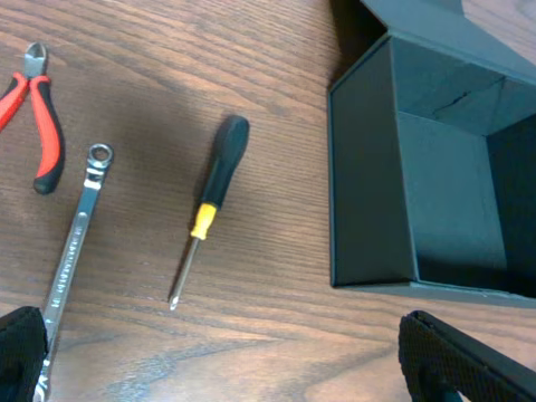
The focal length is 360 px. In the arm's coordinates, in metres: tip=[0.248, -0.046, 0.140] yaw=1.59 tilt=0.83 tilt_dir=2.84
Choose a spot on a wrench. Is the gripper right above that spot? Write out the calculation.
Wrench: pixel (76, 251)
Where the gripper would land: (144, 324)
Offset right in the picture ≈ -0.045 m
Offset up in the picture ≈ 0.043 m
Picture right, in the arm's axes = (cos(yaw), sin(yaw)) = (cos(1.59), sin(1.59)) = (-0.019, 1.000)
Picture up, in the arm's axes = (-sin(yaw), cos(yaw)) = (-1.000, -0.019)
Move = offset right · picture right + offset up · picture up = -0.045 · (-0.019, 1.000) + 0.043 · (-1.000, -0.019) = (-0.042, -0.046) m
Goal = tip + move = (0.248, -0.046) + (-0.042, -0.046) = (0.206, -0.092) m
Length of the move = √((-0.042)² + (-0.046)²) = 0.062 m
Lined up (within 0.02 m)? 0.062 ≥ 0.02, so no
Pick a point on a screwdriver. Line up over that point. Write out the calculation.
Screwdriver: pixel (216, 168)
Where the gripper would land: (144, 324)
Offset right in the picture ≈ 0.041 m
Offset up in the picture ≈ 0.108 m
Picture right, in the arm's axes = (cos(yaw), sin(yaw)) = (cos(1.59), sin(1.59)) = (-0.019, 1.000)
Picture up, in the arm's axes = (-sin(yaw), cos(yaw)) = (-1.000, -0.019)
Move = offset right · picture right + offset up · picture up = 0.041 · (-0.019, 1.000) + 0.108 · (-1.000, -0.019) = (-0.109, 0.039) m
Goal = tip + move = (0.248, -0.046) + (-0.109, 0.039) = (0.139, -0.007) m
Length of the move = √((-0.109)² + 0.039²) = 0.116 m
Already lined up (within 0.02 m)? 0.116 ≥ 0.02, so no
